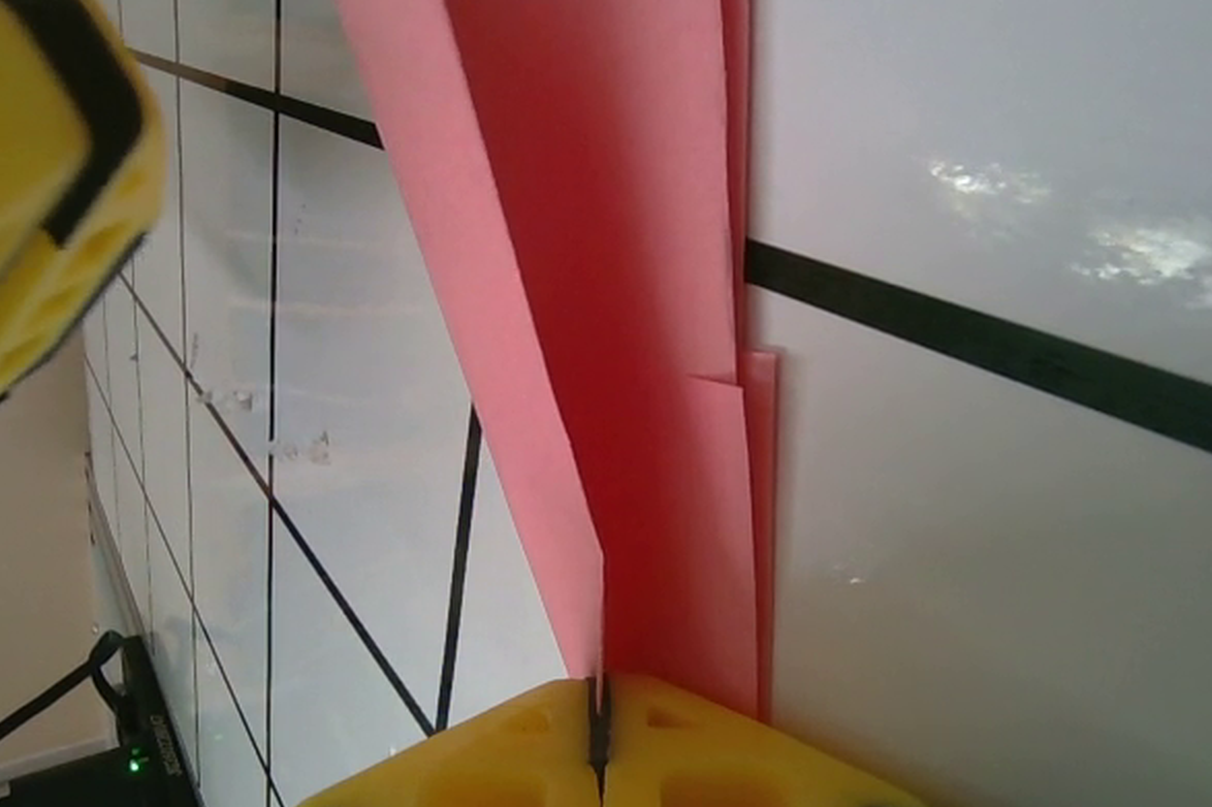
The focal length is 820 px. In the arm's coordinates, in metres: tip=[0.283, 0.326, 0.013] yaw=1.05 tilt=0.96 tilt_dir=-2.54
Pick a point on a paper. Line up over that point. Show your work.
Paper: at (552, 77)
Where the gripper would land: (654, 707)
Error right in the image ≈ -0.005 m
Error up in the image ≈ 0.073 m
Image right, in the arm's axes = (cos(yaw), sin(yaw)) = (cos(1.05), sin(1.05)) = (0.498, 0.867)
Image up, in the arm's axes = (-sin(yaw), cos(yaw)) = (-0.867, 0.498)
Move = error right * image right + error up * image up = -0.005 * (0.498, 0.867) + 0.073 * (-0.867, 0.498) = (-0.066, 0.032) m
Goal = tip + move = (0.283, 0.326) + (-0.066, 0.032) = (0.217, 0.358) m
Distance to move = sqrt((-0.066)^2 + 0.032^2) = 0.073 m
Lined up before the move (within 0.02 m)? 0.073 >= 0.02, so no
